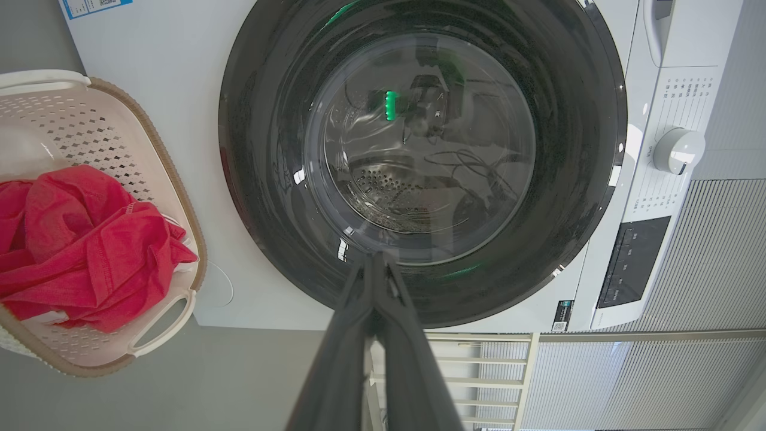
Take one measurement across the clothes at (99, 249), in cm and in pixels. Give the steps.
Actual size ≈ 18.5 cm
Opposite edges: (99, 170), (99, 330)
Size in the image = 330 − 170 = 160 px
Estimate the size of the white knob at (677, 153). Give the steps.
Actual size ≈ 5.1 cm
Opposite edges: (673, 174), (684, 128)
Size in the image = √((684 − 673)² + (174 − 128)²) = 47 px
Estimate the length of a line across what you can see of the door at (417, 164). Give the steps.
Actual size ≈ 42.9 cm
Opposite edges: (224, 164), (617, 164)
Size in the image = 617 − 224 = 393 px
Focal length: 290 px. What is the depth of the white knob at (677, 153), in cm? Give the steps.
Depth = focal length × actual size / size in the image = 290 × 5.1 / 47 = 31.5 cm
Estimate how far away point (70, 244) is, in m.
0.278
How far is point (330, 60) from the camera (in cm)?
32.3
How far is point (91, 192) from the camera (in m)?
0.322
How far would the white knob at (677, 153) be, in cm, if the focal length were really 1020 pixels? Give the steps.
Depth = focal length × actual size / size in the image = 1020 × 5.1 / 47 = 110.7 cm
